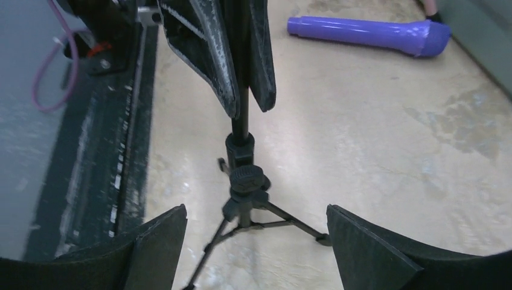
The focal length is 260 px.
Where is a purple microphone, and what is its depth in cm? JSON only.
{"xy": [418, 37], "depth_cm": 36.2}
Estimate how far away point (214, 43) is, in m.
0.11
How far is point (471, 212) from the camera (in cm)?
28.8
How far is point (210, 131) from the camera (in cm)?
38.1
